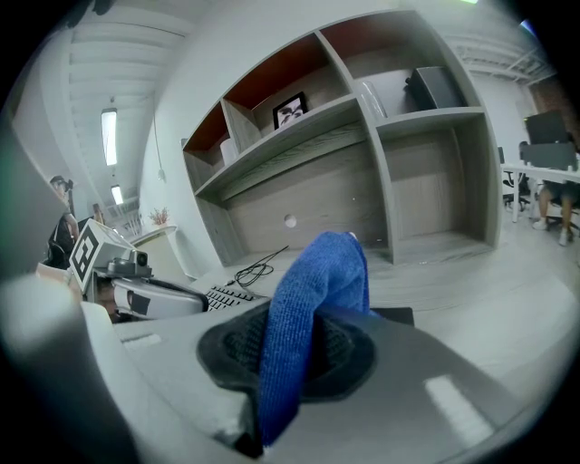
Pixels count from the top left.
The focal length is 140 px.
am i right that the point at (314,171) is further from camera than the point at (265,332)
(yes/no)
yes
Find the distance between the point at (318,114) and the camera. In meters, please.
0.219 m
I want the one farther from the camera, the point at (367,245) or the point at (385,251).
the point at (367,245)
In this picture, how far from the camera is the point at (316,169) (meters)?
0.385 m
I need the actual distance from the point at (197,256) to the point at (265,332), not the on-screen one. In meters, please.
1.454 m
